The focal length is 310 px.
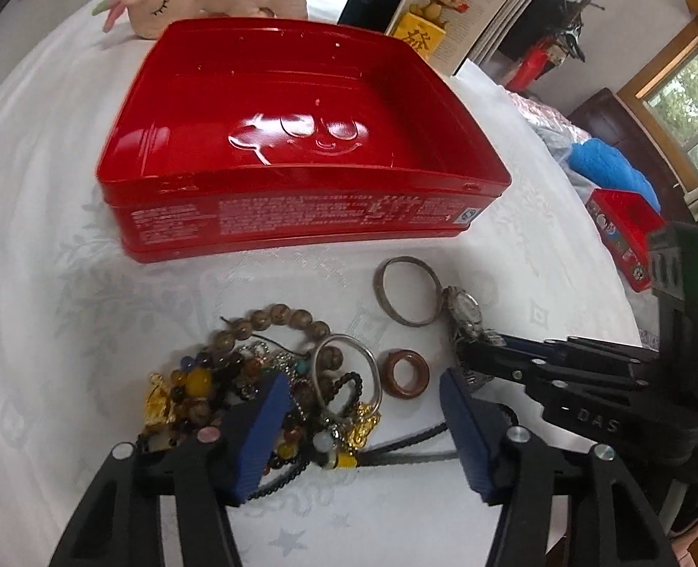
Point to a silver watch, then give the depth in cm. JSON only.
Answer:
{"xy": [465, 311], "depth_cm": 19.6}

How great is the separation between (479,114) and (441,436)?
434mm

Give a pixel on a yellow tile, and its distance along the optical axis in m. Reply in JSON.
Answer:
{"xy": [422, 37], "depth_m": 0.340}

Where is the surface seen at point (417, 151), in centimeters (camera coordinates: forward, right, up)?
(27.3, 6.4, 12.7)

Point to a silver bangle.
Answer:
(380, 290)

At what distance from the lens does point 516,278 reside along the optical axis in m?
0.24

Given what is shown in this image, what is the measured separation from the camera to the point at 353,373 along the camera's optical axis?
0.16m

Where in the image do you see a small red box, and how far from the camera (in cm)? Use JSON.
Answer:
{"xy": [622, 230], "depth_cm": 42.5}

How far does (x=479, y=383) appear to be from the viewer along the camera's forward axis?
7.29 inches

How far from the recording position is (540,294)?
0.812 ft

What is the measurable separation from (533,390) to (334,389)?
100mm

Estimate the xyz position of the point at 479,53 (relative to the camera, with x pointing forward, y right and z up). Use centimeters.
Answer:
(162.9, 90.0, 166.5)

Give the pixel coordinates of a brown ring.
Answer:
[388, 374]

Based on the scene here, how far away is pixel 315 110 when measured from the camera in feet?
0.85

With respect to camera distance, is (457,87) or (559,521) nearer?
(559,521)

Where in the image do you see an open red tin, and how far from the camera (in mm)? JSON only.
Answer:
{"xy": [288, 219], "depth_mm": 163}

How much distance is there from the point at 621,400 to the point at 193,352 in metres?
0.21

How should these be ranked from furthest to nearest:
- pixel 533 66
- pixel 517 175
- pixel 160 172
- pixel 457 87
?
1. pixel 533 66
2. pixel 457 87
3. pixel 517 175
4. pixel 160 172

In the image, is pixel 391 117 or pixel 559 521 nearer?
pixel 559 521

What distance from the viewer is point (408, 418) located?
164 mm

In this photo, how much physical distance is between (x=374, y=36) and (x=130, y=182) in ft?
0.96

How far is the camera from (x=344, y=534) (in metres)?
0.12

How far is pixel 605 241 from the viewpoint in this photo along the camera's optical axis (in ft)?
1.54
